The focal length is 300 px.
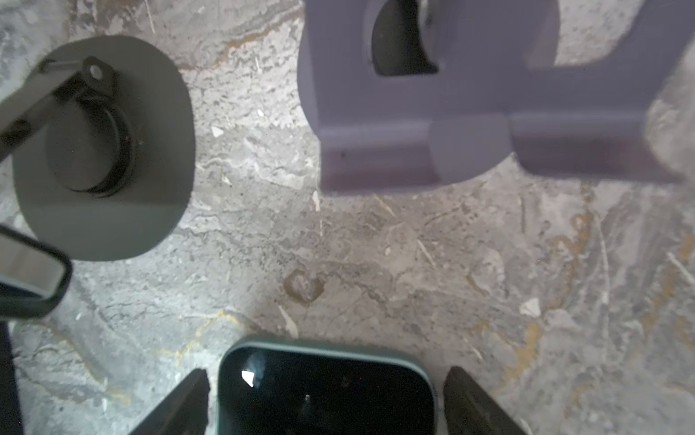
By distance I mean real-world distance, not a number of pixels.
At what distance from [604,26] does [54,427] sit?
24.3 cm

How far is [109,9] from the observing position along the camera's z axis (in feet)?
0.370

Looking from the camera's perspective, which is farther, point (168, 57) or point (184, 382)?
point (168, 57)

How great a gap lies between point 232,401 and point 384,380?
0.053m

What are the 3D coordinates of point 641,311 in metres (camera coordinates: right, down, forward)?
(0.090, 0.027, 0.098)

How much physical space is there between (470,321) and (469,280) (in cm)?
1.3

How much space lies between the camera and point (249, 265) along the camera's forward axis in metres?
0.108

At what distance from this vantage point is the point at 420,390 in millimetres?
93

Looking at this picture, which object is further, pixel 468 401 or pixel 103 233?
pixel 103 233

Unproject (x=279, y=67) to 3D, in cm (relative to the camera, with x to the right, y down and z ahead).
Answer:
(-2.5, -5.1, 10.7)

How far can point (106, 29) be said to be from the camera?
113mm

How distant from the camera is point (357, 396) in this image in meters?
0.096

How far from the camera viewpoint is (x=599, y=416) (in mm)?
99

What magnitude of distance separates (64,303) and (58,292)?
64 millimetres

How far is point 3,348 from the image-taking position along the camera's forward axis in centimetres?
11.5

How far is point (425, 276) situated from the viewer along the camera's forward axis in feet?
0.339

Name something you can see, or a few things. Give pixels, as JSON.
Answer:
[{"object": "empty purple phone stand", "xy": [473, 91]}]
